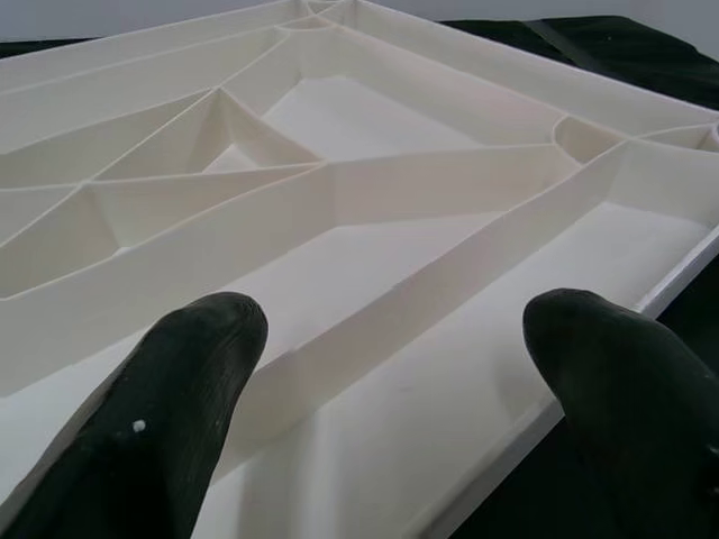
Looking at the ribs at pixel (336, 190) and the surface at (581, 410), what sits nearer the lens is the surface at (581, 410).
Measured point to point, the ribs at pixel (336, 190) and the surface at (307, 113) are 11.2 centimeters apart.
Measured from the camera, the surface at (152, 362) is 6.3 centimeters away.
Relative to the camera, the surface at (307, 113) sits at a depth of 28.1 centimeters.
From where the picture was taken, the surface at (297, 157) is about 20.5 centimeters away.
